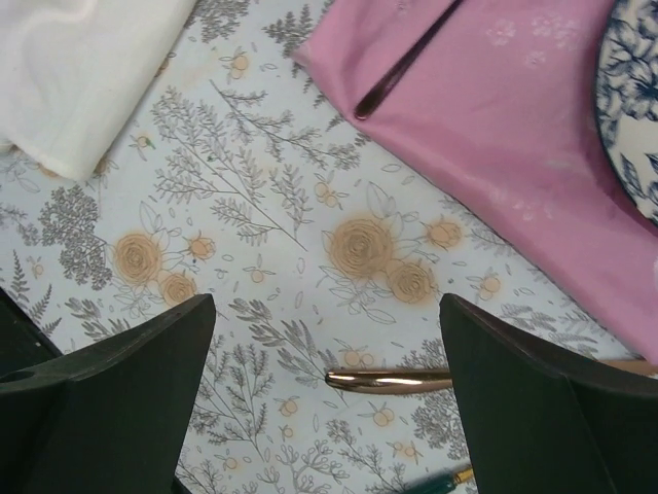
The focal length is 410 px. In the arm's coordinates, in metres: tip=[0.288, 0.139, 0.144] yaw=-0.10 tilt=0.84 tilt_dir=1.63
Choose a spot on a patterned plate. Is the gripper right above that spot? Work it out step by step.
Patterned plate: pixel (627, 74)
Going straight down, the gripper lands at: (361, 270)
Error right in the picture ≈ 0.152 m
Error up in the picture ≈ 0.116 m
Picture right, in the arm's axes = (cos(yaw), sin(yaw)) = (cos(-0.10), sin(-0.10)) = (0.995, -0.100)
Picture up, in the arm's axes = (-sin(yaw), cos(yaw)) = (0.100, 0.995)
Move = error right × picture right + error up × picture up = 0.152 × (0.995, -0.100) + 0.116 × (0.100, 0.995) = (0.163, 0.100) m
Target = tip + move = (0.288, 0.139) + (0.163, 0.100) = (0.451, 0.239) m
Length of the move = √(0.163² + 0.100²) = 0.191 m
Lined up (within 0.02 m)? 0.191 ≥ 0.02, so no
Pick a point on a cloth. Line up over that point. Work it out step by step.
Cloth: pixel (80, 61)
Going straight down, the gripper lands at: (361, 270)
Error right in the picture ≈ -0.211 m
Error up in the picture ≈ 0.154 m
Picture right, in the arm's axes = (cos(yaw), sin(yaw)) = (cos(-0.10), sin(-0.10)) = (0.995, -0.100)
Picture up, in the arm's axes = (-sin(yaw), cos(yaw)) = (0.100, 0.995)
Move = error right × picture right + error up × picture up = -0.211 × (0.995, -0.100) + 0.154 × (0.100, 0.995) = (-0.195, 0.174) m
Target = tip + move = (0.288, 0.139) + (-0.195, 0.174) = (0.093, 0.313) m
Length of the move = √((-0.195)² + 0.174²) = 0.261 m
Lined up before the move (within 0.02 m)? 0.261 ≥ 0.02, so no
